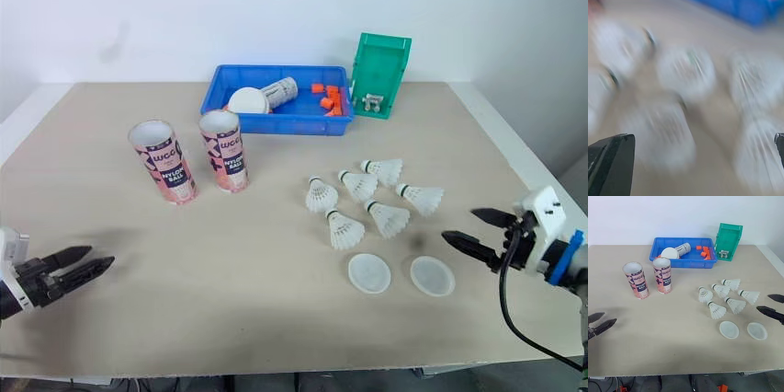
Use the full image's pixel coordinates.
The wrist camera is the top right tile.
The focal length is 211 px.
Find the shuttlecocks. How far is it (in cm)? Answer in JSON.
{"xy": [685, 72], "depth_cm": 24.3}
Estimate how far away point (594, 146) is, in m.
0.075
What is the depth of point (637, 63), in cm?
25.7
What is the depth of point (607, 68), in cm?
24.5
